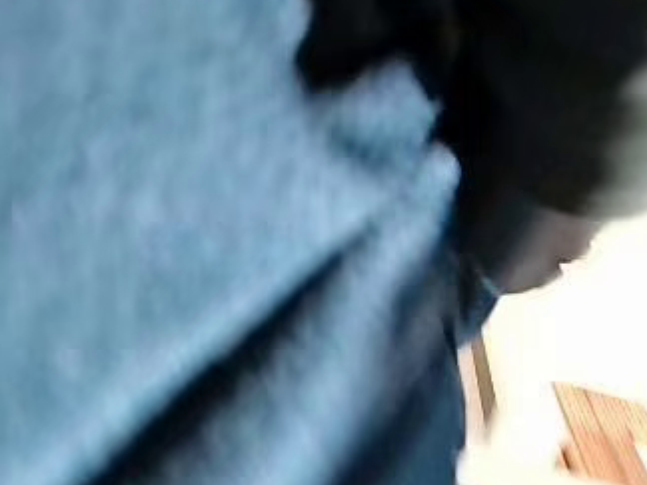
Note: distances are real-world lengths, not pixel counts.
Question: I'm wondering how far point (x=622, y=158) is from point (x=24, y=428).
Answer: ~10.8 centimeters

Question: Depth reading at point (x=622, y=158)?
Answer: ~11.4 centimeters

Question: How far is point (x=14, y=444) from point (x=248, y=480)?
Answer: ~3.4 centimeters

Question: Where along the depth axis is point (x=24, y=428), counting from the camera?
Answer: ~9.0 centimeters

Question: Checking: how far is point (x=14, y=444) from my camera right now?
Answer: ~8.7 centimeters

Question: Has point (x=248, y=480) got more than 21 centimeters of space between it and the camera? Return a boolean.
Answer: false

